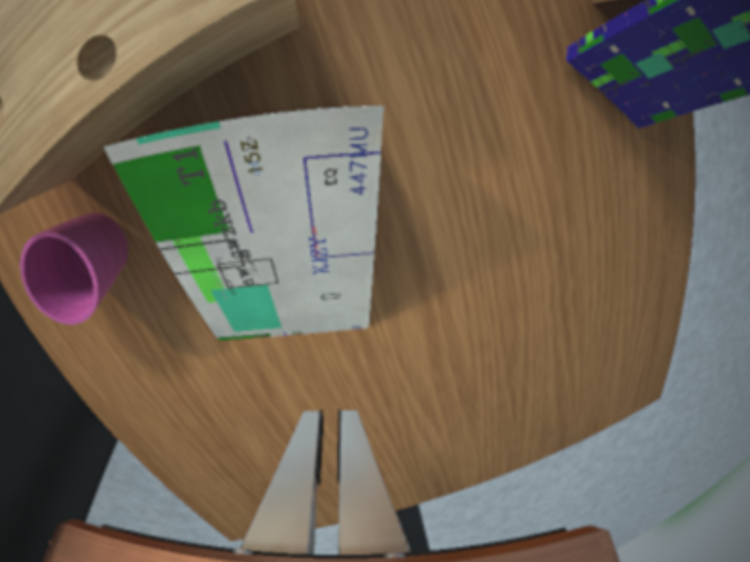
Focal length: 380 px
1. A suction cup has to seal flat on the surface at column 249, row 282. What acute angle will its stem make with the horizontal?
60 degrees
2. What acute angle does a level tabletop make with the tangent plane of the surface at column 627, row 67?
62 degrees
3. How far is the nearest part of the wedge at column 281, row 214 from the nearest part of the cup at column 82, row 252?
4.0cm
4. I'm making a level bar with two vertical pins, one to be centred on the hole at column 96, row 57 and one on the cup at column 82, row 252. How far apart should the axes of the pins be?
11.7cm
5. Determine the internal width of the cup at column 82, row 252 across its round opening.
5.0cm
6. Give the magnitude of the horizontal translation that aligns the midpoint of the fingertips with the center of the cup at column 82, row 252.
14.7cm
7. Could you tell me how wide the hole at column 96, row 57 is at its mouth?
1.8cm
